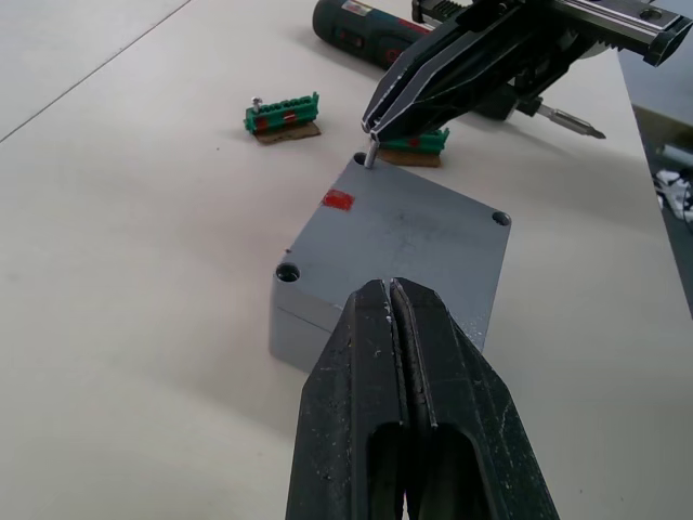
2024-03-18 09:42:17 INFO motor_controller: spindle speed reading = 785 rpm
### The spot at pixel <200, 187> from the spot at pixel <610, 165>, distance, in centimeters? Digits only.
27.8

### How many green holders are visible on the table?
There are two green holders visible on the table.

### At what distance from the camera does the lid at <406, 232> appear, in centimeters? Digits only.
15.3

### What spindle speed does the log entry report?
The log entry reports a spindle speed of 785 rpm.

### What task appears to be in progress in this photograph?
A robotic gripper appears to be placing a screw into a corner hole of an enclosure.

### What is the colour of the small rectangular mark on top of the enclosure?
Red

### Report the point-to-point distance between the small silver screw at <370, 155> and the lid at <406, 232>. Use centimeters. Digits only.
3.5

